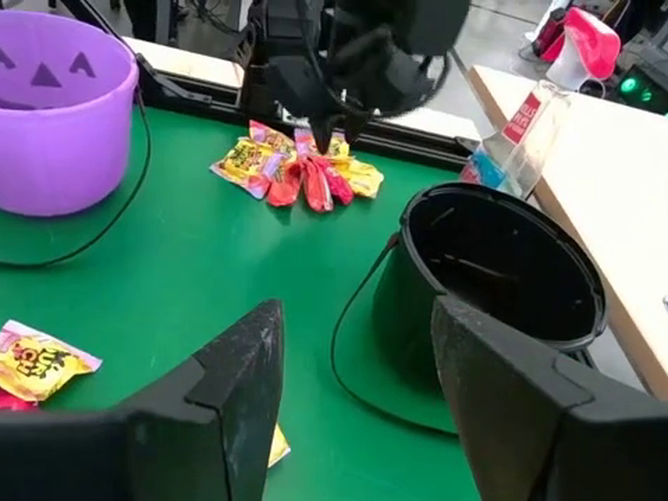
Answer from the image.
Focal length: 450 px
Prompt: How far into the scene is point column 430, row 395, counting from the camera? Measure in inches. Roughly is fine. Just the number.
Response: 16

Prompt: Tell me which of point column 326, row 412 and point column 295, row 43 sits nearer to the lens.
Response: point column 326, row 412

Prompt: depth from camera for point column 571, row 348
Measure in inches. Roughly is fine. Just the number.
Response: 13

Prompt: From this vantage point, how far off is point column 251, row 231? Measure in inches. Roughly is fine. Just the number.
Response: 19

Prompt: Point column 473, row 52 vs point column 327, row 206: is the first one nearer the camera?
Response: no

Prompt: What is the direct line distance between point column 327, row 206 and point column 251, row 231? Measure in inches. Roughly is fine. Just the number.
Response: 4

